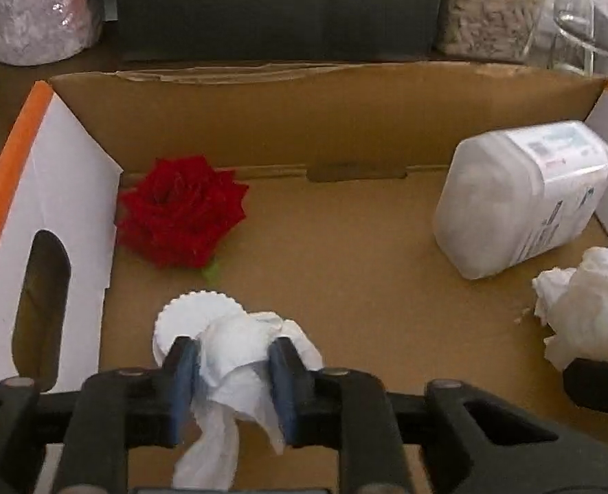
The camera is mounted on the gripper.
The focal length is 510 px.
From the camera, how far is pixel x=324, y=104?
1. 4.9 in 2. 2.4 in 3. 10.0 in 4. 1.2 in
3. 10.0 in
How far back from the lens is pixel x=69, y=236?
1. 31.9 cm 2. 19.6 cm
2. 19.6 cm
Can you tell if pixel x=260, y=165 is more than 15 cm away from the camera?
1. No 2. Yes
2. Yes
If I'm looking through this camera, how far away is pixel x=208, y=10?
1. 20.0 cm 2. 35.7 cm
2. 35.7 cm
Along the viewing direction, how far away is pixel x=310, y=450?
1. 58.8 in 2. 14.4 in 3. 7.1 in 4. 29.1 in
3. 7.1 in
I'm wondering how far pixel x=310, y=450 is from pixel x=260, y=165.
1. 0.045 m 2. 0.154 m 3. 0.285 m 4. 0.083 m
2. 0.154 m
